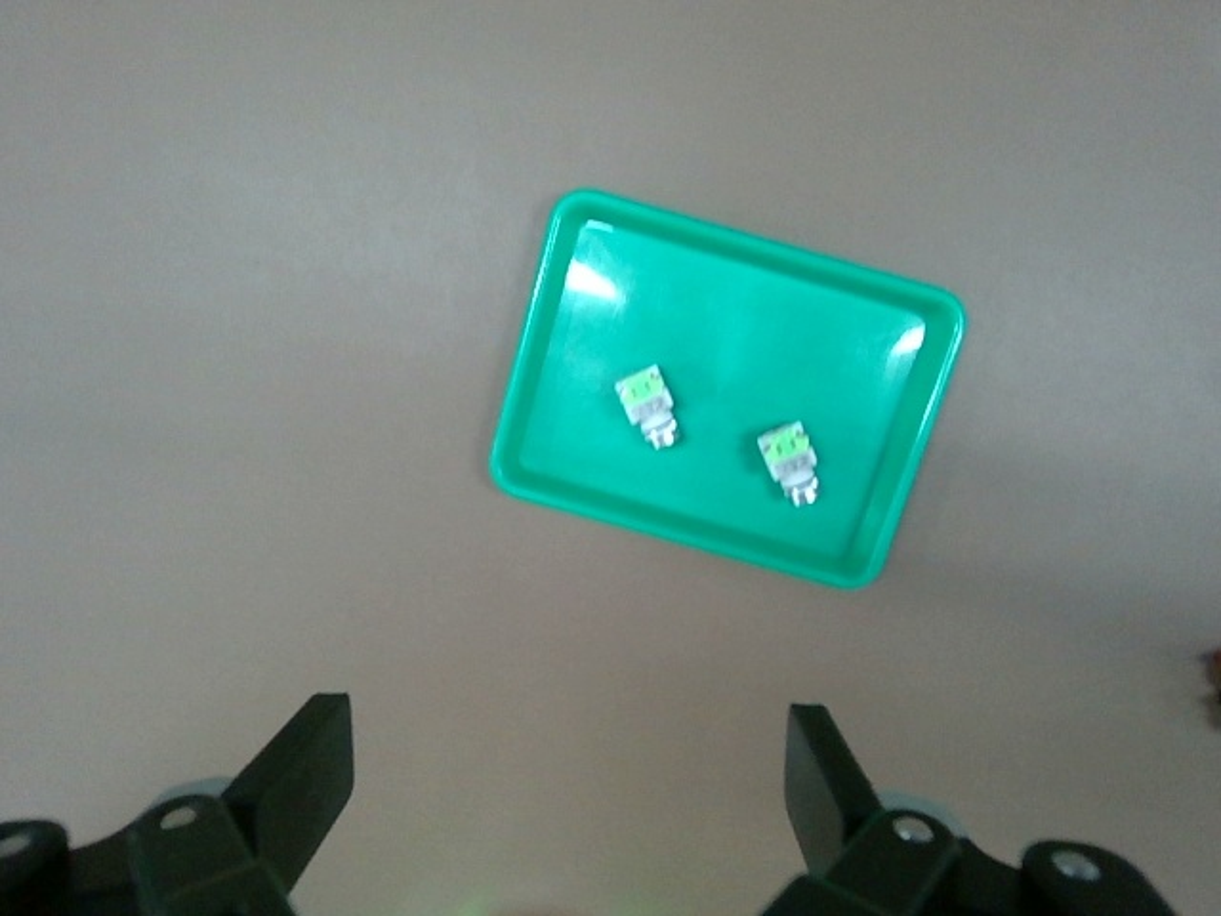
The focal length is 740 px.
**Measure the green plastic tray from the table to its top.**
0.025 metres

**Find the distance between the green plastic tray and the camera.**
0.608 metres

